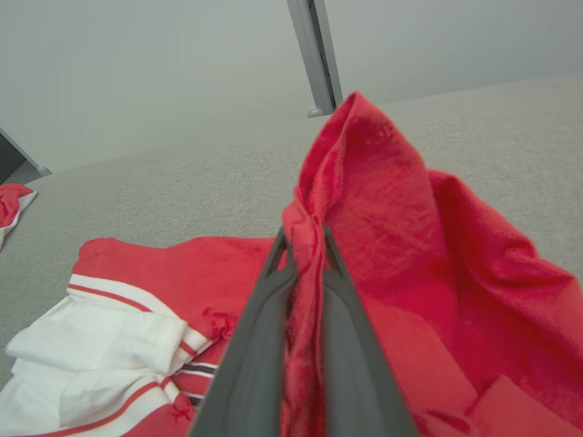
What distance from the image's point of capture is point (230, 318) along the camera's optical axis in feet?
0.606

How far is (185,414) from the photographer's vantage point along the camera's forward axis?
5.95 inches

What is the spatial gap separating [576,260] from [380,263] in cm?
12.6

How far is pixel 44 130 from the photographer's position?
88.3 cm

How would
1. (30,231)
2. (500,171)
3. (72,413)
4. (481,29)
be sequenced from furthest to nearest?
(481,29) > (30,231) > (500,171) > (72,413)

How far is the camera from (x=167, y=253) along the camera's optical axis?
24.1 centimetres

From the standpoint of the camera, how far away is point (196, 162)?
37.7 cm

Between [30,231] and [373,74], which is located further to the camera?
[373,74]

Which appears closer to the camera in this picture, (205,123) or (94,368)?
(94,368)

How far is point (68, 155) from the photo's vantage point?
3.097 feet

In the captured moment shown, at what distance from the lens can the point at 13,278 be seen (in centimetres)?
31.7

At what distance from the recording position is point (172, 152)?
0.438 meters

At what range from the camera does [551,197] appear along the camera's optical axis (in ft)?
0.616

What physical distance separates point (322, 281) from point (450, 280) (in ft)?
0.308

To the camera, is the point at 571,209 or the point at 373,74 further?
the point at 373,74

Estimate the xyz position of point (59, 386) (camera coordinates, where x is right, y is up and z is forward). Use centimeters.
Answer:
(-14.6, -10.6, 18.7)

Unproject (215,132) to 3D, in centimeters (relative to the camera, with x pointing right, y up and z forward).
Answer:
(-19.6, 22.2, 76.1)

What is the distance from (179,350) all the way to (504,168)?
0.855 feet

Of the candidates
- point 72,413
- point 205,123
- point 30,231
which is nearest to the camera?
point 72,413

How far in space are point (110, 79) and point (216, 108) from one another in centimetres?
26.2

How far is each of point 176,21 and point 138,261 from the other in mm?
560

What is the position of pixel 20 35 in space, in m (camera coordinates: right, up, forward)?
(-0.631, 0.426, 0.673)

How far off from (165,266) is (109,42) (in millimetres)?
666
